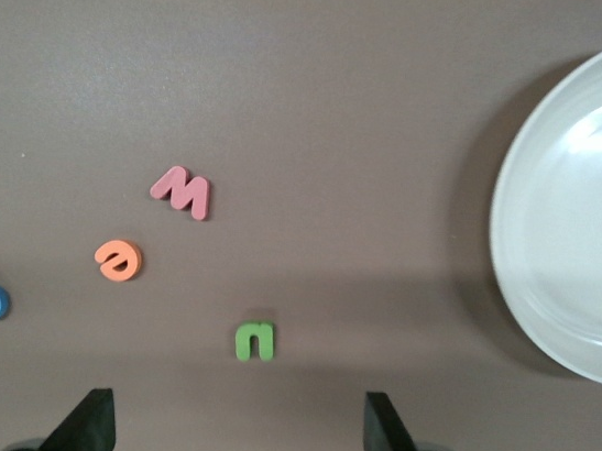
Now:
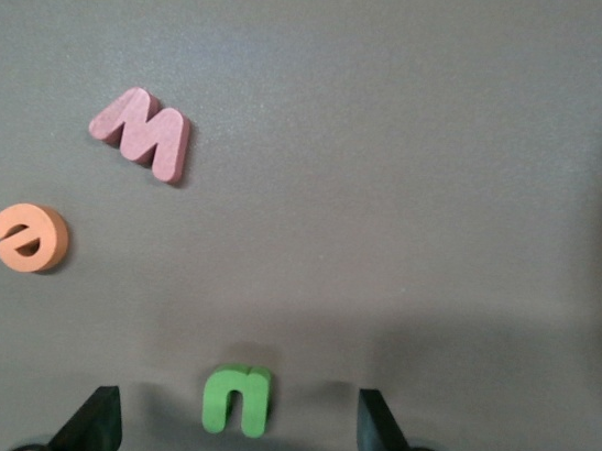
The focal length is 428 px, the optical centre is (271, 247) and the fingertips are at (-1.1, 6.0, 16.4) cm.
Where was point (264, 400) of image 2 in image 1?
[271, 339]
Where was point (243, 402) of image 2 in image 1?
[259, 341]
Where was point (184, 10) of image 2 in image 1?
[201, 115]
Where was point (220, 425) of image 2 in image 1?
[247, 355]
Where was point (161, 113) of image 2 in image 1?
[193, 180]
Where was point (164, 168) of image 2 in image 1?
[198, 212]
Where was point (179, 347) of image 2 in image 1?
[217, 314]
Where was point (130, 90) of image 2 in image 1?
[173, 167]
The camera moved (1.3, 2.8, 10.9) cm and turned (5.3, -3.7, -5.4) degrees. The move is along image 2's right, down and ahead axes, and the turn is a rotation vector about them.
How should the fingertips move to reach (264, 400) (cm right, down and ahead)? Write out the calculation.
In image 1: (271, 339)
Lens distortion: small
Without the rotation = (271, 339) rotated by (-5.3, 3.7, 5.4) degrees = (288, 382)
Disparity in x = 288 - 264 = 24 px
Pixels from centre = 288 - 271 = 17 px
Depth = (focal length * move right - pixels from centre * move ahead) / disparity = (428 * 1.3 - 17 * 10.9) / 24 = (556.4 - 185.3) / 24 = 371.1 / 24 = 15.5 cm
Right of the camera = (x - centre x) * depth / focal length = (264 - 271) * 15.5 / 428 = -0.3 cm
Down from the camera = (y - centre y) * depth / focal length = (400 - 247) * 15.5 / 428 = 5.5 cm
From the fingertips = (right, down, depth) - fingertips = (-0.3, 5.5, 15.5) - (-1.1, 6.0, 16.4) = (0.8, -0.5, -0.9) cm
Between the fingers? yes
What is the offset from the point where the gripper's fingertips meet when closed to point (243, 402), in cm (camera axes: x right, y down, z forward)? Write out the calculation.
In image 1: (259, 341)
Lens distortion: small
Without the rotation = (259, 341) rotated by (-5.3, 3.7, 5.4) degrees = (276, 383)
Disparity in x = 276 - 243 = 33 px
Pixels from centre = 276 - 271 = 5 px
Depth = (focal length * move right - pixels from centre * move ahead) / disparity = (428 * 1.3 - 5 * 10.9) / 33 = (556.4 - 54.5) / 33 = 501.9 / 33 = 15.2 cm
Right of the camera = (x - centre x) * depth / focal length = (243 - 271) * 15.2 / 428 = -1.0 cm
Down from the camera = (y - centre y) * depth / focal length = (402 - 247) * 15.2 / 428 = 5.5 cm
From the fingertips = (right, down, depth) - fingertips = (-1.0, 5.5, 15.2) - (-1.1, 6.0, 16.4) = (0.1, -0.5, -1.2) cm
Between the fingers? yes
